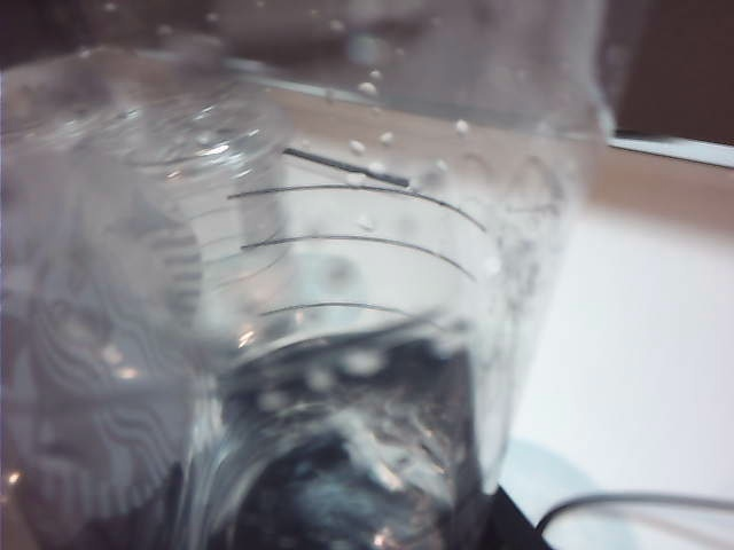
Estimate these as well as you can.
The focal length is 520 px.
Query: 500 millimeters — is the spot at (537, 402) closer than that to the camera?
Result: Yes.
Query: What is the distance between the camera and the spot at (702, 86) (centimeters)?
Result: I'd estimate 36 centimeters.
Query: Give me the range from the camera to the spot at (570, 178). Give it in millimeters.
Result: 402 millimeters or so.
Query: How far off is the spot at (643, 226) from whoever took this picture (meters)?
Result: Looks like 0.35 meters.
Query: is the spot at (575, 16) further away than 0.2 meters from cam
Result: Yes.
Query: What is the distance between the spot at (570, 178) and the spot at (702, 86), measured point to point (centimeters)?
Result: That's roughly 10 centimeters.
